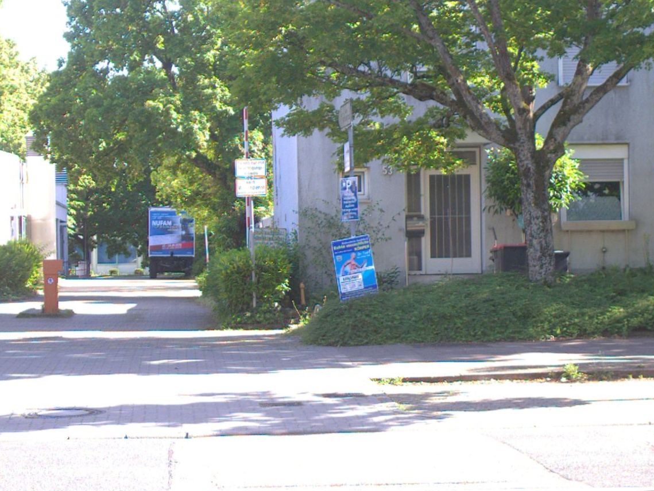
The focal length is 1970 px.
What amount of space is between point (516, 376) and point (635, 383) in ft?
4.31

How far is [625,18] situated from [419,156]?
20.0ft

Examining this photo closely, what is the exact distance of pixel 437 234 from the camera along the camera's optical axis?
3790 cm

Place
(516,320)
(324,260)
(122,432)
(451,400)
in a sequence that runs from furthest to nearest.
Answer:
(324,260) → (516,320) → (451,400) → (122,432)

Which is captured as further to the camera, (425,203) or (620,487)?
(425,203)

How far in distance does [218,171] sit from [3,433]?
162 feet

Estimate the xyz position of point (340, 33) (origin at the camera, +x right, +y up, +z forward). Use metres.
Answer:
(0.19, 3.02, 28.34)

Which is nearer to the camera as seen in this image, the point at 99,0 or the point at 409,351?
the point at 409,351

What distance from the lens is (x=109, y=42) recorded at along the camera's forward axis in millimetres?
59299

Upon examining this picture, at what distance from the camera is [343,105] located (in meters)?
32.5

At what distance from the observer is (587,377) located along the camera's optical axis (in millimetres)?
21546

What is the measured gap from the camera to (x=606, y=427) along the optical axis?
1697cm

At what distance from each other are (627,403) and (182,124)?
37.9 meters

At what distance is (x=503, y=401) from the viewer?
19410 millimetres

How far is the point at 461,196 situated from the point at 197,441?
22.3 m

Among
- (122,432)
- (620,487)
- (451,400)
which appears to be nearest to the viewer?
(620,487)

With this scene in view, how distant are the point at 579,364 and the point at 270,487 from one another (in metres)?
10.5

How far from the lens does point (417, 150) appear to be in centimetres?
3293

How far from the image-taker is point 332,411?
18.2 metres

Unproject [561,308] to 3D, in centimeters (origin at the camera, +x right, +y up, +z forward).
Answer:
(317, -84, 2678)

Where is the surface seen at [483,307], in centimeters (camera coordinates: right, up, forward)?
(213, -84, 2686)

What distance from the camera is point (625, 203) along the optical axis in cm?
3805

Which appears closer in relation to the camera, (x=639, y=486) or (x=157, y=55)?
(x=639, y=486)
